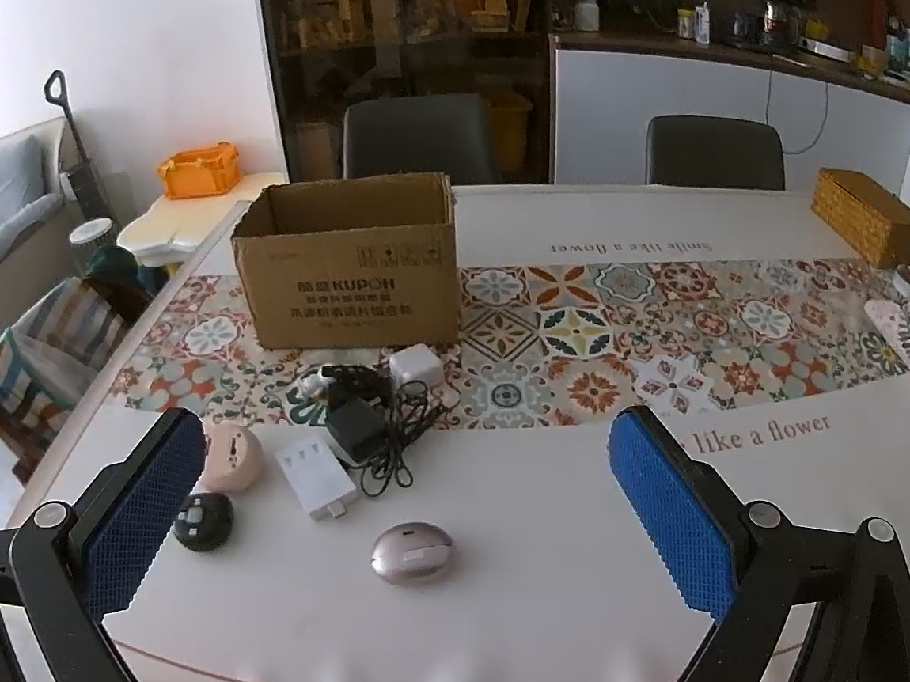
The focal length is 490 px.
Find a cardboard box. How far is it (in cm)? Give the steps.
Location: (340, 264)
Endpoints: (239, 272), (455, 256)
Apparent size = √((455 - 239)² + (272 - 256)²) = 217 px
Physical size ≈ 22.3 cm
Depth = focal length · physical size / apparent size = 490 · 22.3 / 217 = 50.4 cm
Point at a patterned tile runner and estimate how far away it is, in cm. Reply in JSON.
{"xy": [555, 346], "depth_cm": 52.2}
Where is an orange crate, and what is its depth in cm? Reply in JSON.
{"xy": [199, 171], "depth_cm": 166.5}
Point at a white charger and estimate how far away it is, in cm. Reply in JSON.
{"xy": [309, 464], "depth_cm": 39.6}
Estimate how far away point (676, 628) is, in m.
0.241
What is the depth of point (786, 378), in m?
0.420
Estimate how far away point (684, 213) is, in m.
0.776
